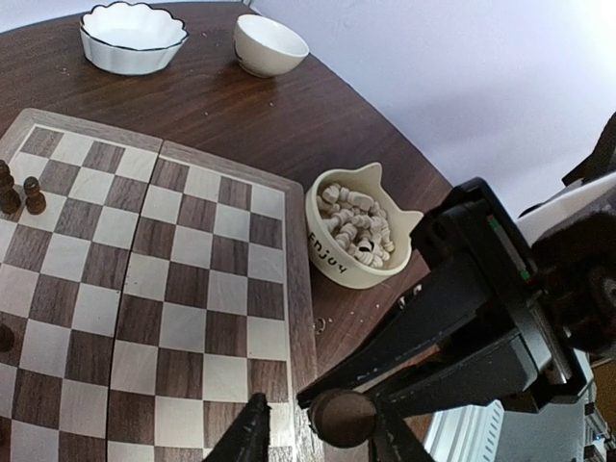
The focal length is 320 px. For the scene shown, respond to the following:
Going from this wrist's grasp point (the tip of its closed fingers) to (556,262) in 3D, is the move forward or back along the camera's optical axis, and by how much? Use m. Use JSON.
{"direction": "back", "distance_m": 0.031}

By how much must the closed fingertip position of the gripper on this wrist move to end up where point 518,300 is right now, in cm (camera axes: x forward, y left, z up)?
(0.4, -6.9, 3.2)

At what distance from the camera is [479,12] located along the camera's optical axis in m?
0.44

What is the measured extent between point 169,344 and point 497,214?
0.626 feet

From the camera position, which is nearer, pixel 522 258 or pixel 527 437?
pixel 522 258

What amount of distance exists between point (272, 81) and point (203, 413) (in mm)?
447

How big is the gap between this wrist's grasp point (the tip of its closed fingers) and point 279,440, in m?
0.12

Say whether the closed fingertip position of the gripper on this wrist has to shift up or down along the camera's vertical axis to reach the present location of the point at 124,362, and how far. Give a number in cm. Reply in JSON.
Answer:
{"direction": "down", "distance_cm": 1.9}

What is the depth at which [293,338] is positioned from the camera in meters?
0.23

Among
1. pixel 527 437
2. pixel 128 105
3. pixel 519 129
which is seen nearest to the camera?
pixel 128 105

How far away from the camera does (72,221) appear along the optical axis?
180 millimetres

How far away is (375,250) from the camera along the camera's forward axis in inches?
13.13

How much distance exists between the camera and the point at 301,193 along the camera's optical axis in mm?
316

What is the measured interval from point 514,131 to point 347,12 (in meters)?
0.42

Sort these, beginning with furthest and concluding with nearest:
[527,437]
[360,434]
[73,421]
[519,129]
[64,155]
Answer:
[519,129] → [527,437] → [64,155] → [73,421] → [360,434]

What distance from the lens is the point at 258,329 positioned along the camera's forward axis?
0.22 m

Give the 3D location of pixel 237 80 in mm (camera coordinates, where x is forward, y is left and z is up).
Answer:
(406, 112, 223)

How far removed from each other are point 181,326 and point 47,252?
0.343ft

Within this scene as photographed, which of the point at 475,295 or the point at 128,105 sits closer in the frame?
the point at 475,295

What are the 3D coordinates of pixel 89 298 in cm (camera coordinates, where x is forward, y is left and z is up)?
(16.5, 14.2, -3.6)

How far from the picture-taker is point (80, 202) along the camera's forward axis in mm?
189

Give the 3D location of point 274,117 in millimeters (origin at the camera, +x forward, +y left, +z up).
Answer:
(401, 56, 160)

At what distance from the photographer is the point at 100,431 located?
0.429 feet

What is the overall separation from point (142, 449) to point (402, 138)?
0.60m

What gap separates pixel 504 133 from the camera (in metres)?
0.54

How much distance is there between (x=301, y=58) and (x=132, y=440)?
0.47m

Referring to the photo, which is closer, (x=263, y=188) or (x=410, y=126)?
(x=263, y=188)
